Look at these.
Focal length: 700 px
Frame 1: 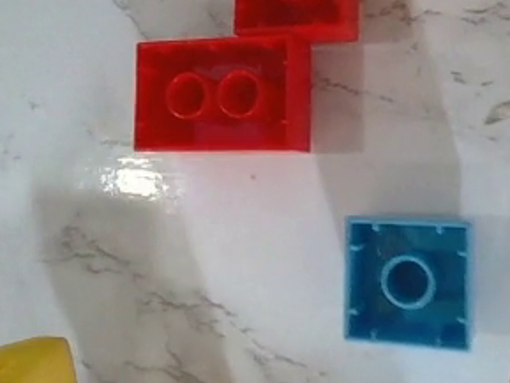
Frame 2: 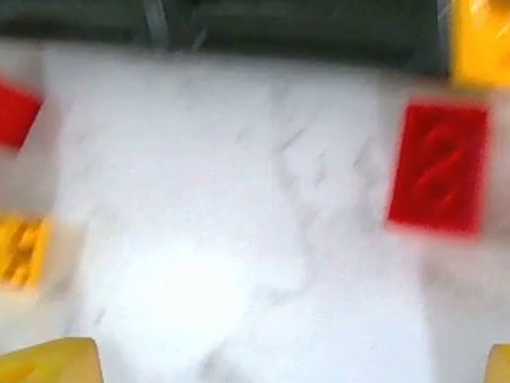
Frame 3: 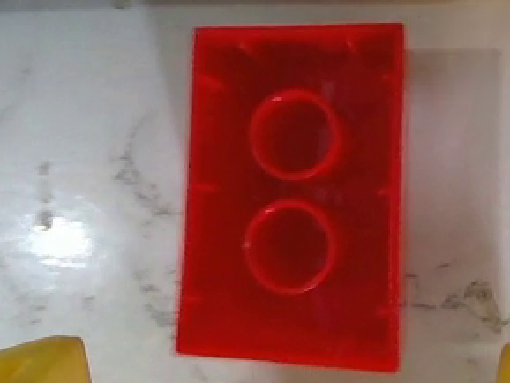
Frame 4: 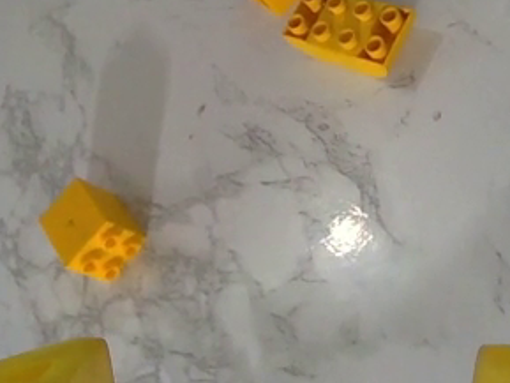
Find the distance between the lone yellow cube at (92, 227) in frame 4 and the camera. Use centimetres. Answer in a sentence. The lone yellow cube at (92, 227) in frame 4 sits 34.3 centimeters from the camera.
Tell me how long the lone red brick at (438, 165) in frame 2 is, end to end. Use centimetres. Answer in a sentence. Based on the photo, the length of the lone red brick at (438, 165) in frame 2 is estimated at 4.8 centimeters.
